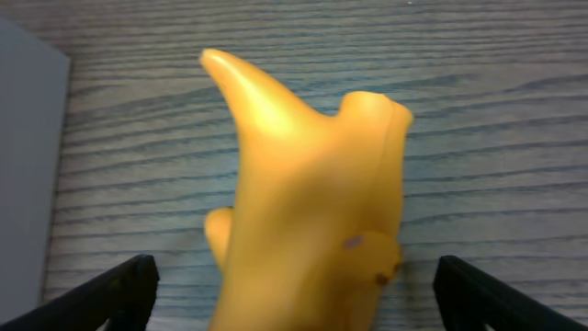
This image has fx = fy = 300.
the yellow toy z distance from camera (meters)	0.09
